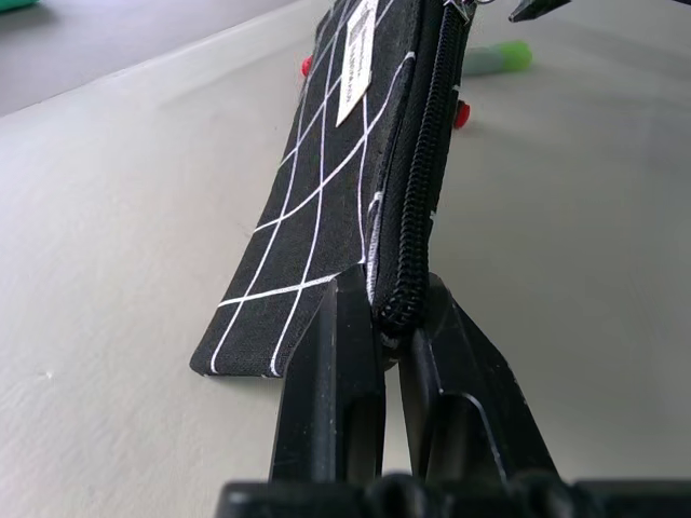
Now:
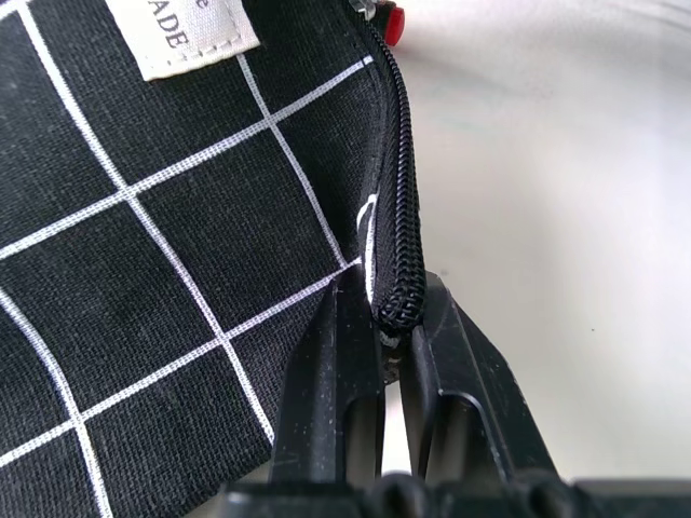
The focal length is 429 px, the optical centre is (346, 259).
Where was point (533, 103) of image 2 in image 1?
[552, 164]
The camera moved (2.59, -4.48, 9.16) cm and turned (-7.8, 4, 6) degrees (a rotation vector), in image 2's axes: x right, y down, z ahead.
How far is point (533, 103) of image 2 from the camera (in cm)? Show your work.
In image 1: (552, 164)
Lens distortion: small
Corrected for the turn = (552, 164) rotated by (7.8, -4, -6) degrees = (510, 84)
Parallax in x = 510 - 533 = -23 px
Pixels from centre = 510 - 346 = 164 px
Depth = (focal length * move right - pixels from centre * move ahead) / parallax = (429 * 2.59 - 164 * 9.16) / (-23) = (1111.11 - 1502.24) / (-23) = -391.13 / (-23) = 17.0 cm
